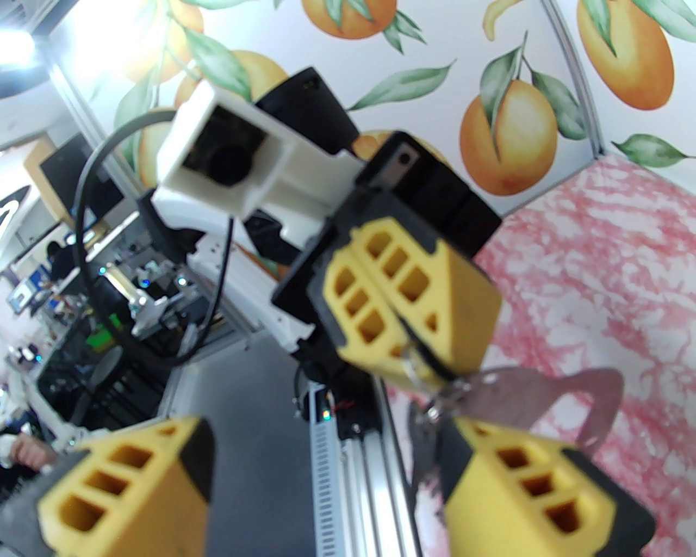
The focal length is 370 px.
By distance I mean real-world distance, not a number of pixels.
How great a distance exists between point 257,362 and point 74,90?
75.1 centimetres

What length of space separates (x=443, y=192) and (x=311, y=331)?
36.6 cm

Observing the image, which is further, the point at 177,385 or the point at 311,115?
the point at 177,385

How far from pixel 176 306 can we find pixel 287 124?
1205 millimetres

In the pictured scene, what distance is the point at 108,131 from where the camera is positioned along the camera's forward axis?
634mm

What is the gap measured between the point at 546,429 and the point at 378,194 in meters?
0.377

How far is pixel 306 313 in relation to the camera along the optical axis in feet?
0.559

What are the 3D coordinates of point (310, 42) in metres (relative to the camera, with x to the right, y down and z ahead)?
(-0.030, -0.415, 0.590)

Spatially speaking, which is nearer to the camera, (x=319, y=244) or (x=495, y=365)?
(x=319, y=244)

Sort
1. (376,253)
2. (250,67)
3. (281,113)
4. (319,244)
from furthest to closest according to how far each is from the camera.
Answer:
(250,67)
(281,113)
(319,244)
(376,253)

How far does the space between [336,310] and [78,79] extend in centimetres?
81.9

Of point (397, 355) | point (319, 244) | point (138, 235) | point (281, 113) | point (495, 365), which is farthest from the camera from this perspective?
point (138, 235)

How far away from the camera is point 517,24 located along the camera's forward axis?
0.563m

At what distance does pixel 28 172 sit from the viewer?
313.5 centimetres

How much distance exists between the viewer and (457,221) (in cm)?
15.9

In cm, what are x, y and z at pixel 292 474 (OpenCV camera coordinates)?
(-5.2, 32.4, 48.3)

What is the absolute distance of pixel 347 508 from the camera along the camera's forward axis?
0.393 meters

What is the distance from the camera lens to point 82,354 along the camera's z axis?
9.191ft

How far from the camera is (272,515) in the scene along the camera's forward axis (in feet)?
1.414

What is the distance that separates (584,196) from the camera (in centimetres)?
58.0

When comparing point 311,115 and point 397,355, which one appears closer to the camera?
point 397,355

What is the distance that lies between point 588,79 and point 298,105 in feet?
2.661

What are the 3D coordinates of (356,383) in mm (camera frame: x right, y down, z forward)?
(45, 180, 525)
